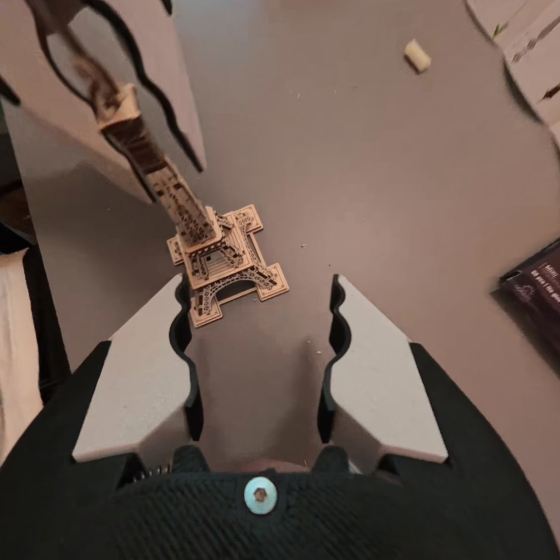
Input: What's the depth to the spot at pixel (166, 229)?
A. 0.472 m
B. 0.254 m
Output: B
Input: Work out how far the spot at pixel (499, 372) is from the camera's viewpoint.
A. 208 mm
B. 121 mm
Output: A
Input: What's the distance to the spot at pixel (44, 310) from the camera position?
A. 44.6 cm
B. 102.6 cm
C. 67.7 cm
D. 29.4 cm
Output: D
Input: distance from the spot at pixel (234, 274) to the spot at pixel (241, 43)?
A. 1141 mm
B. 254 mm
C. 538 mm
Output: B
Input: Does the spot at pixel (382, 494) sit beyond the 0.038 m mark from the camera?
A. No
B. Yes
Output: B
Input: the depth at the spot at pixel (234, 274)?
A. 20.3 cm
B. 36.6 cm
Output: A
